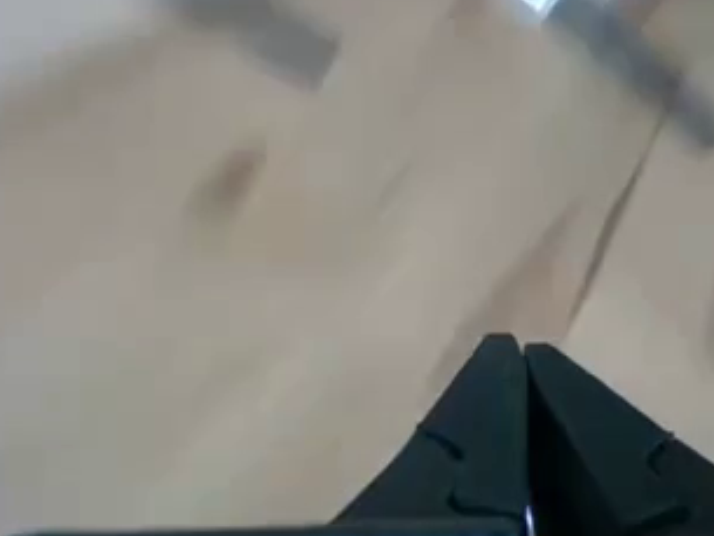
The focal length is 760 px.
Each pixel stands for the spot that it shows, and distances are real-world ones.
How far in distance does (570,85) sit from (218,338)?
16.3 cm

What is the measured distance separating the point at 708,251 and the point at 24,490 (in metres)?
0.188

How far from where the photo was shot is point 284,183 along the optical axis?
17.6 cm

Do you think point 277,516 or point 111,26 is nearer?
point 277,516

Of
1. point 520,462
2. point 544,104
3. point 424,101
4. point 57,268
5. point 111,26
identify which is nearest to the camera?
point 520,462

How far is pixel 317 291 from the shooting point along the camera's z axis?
16.0cm

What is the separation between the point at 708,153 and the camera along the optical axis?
0.257 m

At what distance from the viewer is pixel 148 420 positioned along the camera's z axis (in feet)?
0.431

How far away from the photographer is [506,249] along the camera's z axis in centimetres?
18.7

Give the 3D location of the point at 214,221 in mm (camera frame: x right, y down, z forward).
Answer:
(-29, -10, 162)

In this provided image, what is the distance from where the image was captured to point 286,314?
0.154m

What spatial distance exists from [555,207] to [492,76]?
0.056 meters

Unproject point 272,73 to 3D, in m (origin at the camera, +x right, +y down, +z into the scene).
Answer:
(-0.021, -0.050, 0.199)

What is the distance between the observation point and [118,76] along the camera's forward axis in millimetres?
179

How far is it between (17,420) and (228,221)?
57mm

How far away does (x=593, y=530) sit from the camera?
0.068 m

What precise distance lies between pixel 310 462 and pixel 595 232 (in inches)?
4.33

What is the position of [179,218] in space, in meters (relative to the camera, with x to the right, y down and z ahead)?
(-0.035, -0.010, 0.160)

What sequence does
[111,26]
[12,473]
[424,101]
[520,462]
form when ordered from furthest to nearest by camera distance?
[424,101], [111,26], [12,473], [520,462]

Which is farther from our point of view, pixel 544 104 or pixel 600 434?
pixel 544 104

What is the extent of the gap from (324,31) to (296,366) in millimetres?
112

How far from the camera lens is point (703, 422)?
17.4cm

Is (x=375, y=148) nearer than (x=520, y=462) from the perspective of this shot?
No
